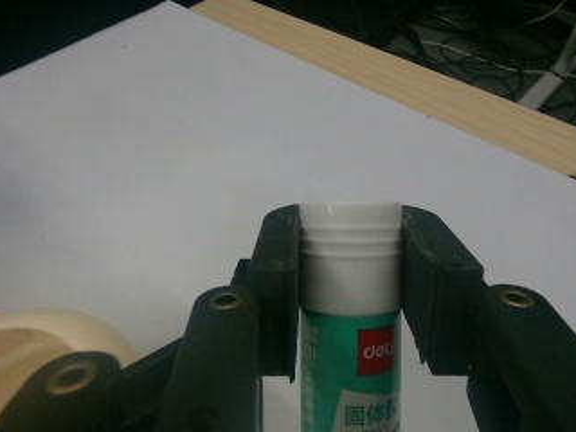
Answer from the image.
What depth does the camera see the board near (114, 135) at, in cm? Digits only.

37.2

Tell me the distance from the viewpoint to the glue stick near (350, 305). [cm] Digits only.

8.5

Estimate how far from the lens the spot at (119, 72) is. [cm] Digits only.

43.7

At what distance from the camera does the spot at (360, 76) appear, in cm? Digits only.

43.2

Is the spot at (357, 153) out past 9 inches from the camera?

Yes.

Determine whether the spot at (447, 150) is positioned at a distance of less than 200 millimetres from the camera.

No.

